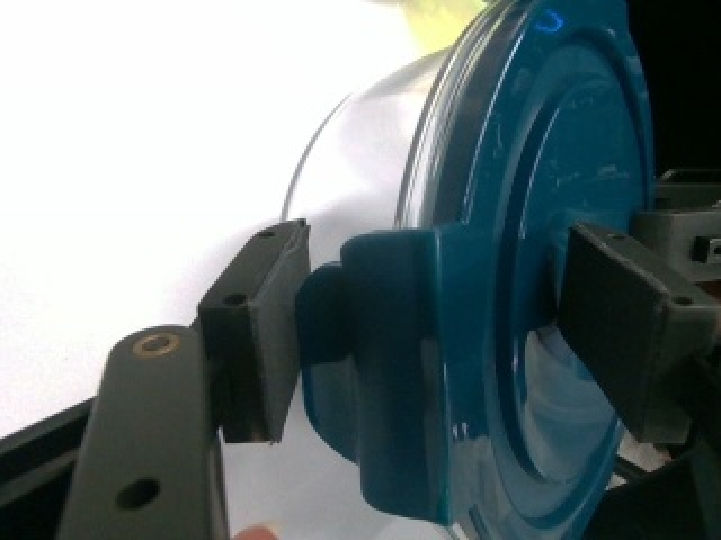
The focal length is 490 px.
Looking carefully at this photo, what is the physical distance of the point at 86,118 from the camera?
149 mm

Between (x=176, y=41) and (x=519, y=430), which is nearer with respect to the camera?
(x=519, y=430)

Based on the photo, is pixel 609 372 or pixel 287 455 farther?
pixel 287 455

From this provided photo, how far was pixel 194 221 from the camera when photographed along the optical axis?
0.519 ft

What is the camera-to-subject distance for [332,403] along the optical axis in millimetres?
108

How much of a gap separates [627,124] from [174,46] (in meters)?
0.161

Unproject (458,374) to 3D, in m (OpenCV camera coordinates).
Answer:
(0.018, 0.019, 0.087)

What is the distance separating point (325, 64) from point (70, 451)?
0.198m

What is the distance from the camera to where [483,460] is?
98mm

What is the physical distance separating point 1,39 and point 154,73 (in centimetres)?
4.0

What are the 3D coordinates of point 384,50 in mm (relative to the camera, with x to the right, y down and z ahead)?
(13, -118, 262)

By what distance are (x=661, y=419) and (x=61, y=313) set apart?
134mm

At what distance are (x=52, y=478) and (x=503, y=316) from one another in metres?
0.079

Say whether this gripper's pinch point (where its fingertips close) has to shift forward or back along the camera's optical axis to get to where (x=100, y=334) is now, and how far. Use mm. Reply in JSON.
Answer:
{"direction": "forward", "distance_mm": 24}

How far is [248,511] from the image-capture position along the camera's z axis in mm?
137

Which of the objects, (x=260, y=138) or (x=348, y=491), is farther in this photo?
(x=260, y=138)

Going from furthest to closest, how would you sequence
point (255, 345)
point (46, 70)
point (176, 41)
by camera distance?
point (176, 41) → point (46, 70) → point (255, 345)

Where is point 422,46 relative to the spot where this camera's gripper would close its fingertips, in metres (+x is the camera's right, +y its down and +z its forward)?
(0.023, -0.130, 0.184)

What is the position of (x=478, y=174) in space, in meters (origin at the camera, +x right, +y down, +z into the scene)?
(0.022, -0.018, 0.091)

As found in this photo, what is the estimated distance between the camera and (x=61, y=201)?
136mm

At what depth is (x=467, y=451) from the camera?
0.304 feet

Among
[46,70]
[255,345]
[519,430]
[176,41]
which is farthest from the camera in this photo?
[176,41]

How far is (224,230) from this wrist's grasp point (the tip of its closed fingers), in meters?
0.082

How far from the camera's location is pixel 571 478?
0.488 feet

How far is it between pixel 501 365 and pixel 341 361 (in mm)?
34

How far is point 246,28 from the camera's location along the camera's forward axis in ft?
0.666

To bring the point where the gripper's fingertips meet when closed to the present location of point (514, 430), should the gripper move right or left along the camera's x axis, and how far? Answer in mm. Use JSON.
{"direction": "right", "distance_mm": 21}
